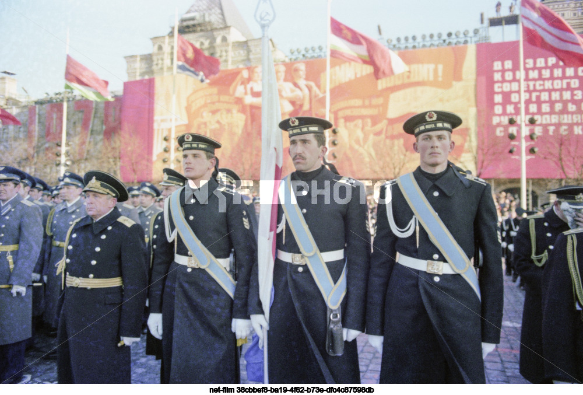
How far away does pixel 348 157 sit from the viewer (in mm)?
29312

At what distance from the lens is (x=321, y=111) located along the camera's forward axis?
31.4 m

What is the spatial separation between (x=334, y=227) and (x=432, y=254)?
2.34 ft

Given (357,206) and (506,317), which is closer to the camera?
(357,206)

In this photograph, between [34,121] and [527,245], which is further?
[34,121]

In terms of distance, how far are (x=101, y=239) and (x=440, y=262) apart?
278 centimetres

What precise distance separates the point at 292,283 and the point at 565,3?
48.6 feet

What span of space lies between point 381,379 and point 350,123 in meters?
28.5

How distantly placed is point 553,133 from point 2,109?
28354mm

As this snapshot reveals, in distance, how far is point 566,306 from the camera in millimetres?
3348

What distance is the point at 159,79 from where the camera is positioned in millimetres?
35625

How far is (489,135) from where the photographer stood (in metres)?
27.3

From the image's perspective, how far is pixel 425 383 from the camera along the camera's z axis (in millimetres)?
2666

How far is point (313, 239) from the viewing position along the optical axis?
299cm

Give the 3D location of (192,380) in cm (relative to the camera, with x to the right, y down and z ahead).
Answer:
(-77, 142, 311)

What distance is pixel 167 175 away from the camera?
657 centimetres

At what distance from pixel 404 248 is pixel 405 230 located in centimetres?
13

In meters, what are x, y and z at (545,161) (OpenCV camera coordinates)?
(16.93, -2.41, 26.58)

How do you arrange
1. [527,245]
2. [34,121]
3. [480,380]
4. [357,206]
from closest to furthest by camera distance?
[480,380] → [357,206] → [527,245] → [34,121]

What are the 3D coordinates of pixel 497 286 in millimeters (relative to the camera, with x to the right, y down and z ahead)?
(1368, 592, 2650)

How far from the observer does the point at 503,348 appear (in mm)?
5254

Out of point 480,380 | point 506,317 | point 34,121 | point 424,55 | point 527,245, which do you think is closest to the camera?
point 480,380

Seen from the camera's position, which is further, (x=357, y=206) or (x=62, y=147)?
(x=62, y=147)
